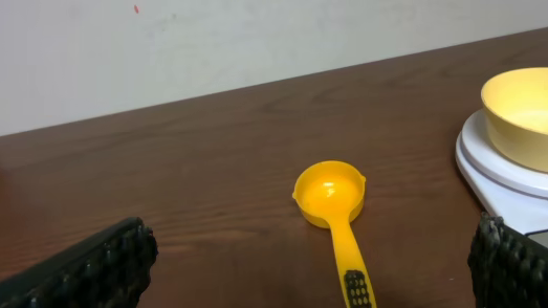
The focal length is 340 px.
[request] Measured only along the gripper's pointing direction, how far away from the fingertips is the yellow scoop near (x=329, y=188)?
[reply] 20.1 centimetres.
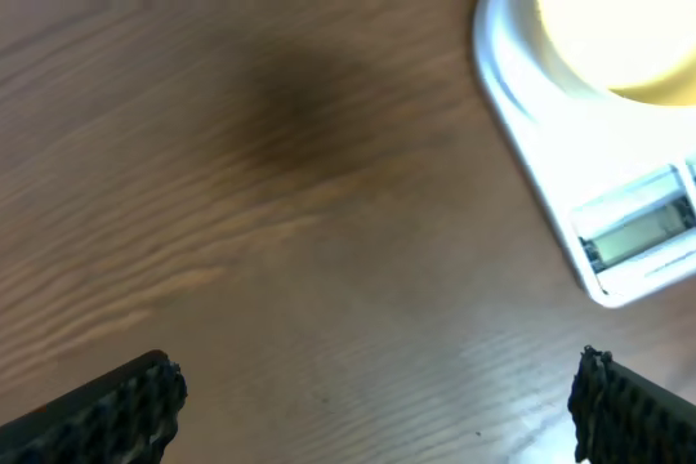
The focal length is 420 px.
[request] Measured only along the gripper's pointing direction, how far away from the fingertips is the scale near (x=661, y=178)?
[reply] 16.0 centimetres.
